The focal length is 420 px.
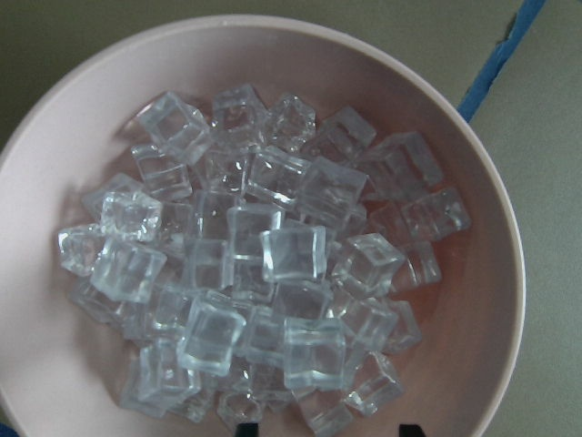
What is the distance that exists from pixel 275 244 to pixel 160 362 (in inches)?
3.15

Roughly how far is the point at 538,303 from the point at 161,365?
218mm

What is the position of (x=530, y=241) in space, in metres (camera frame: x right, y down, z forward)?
(0.141, 0.015, 0.249)

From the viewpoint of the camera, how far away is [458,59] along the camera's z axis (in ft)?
0.773

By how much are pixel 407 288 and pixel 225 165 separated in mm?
102

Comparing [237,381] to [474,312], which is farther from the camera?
[237,381]

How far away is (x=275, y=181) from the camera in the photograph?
7.52 inches

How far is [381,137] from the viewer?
187 millimetres

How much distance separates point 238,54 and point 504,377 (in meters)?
0.156

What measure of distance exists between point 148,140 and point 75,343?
101mm

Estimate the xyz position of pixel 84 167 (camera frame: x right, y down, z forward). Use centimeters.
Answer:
(-9.2, -2.2, 18.6)

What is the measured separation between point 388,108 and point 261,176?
6.3 cm

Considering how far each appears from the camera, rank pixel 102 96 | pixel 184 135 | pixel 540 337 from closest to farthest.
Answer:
pixel 102 96, pixel 184 135, pixel 540 337

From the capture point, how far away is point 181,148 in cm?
18.9

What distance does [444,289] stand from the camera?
0.197 metres

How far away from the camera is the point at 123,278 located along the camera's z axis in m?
0.185

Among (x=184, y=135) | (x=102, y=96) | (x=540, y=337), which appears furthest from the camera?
(x=540, y=337)

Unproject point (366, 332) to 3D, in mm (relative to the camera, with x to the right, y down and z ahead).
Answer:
(34, 52, 191)

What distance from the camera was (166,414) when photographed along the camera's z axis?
211mm

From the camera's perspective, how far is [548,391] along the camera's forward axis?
0.856 feet

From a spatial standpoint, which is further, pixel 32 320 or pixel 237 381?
pixel 237 381

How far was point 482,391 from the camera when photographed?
162mm

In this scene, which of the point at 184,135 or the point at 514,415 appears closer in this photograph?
the point at 184,135
